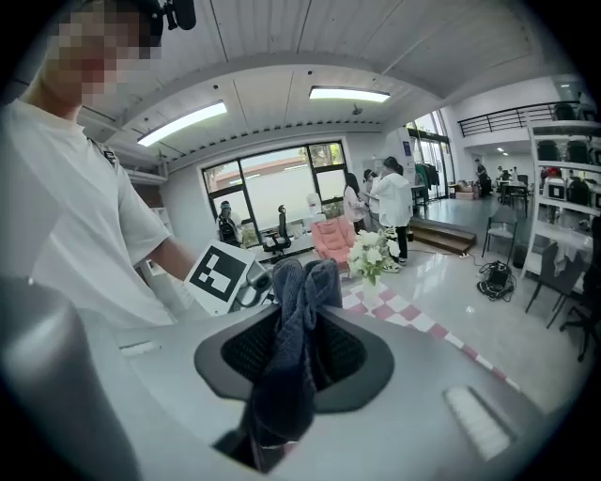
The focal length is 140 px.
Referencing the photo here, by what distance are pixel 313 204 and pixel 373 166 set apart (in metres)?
1.696

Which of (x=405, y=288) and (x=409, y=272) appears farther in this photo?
(x=409, y=272)

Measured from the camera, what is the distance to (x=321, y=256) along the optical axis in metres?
2.008

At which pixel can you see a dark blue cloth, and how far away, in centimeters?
(293, 339), 8.5 centimeters

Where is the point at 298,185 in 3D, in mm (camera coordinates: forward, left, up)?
(3353, -25, 1231)

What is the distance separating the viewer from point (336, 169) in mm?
3372

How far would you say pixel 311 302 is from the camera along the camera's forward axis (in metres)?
0.091

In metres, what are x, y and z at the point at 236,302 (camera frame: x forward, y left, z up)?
(0.154, 0.073, -0.081)

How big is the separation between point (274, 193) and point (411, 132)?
15.335 feet

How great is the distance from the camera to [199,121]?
1651 mm

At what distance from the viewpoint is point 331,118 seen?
2.647m

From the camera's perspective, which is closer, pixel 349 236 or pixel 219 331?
pixel 219 331

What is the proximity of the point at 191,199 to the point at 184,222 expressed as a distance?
1.848 feet

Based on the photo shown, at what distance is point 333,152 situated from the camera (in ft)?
10.731

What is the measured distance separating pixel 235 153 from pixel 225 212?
4.625 ft

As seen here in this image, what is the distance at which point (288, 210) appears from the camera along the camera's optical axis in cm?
344.4

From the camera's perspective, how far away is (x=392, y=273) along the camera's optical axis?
182.5 centimetres

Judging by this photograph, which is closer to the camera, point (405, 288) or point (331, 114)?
point (405, 288)
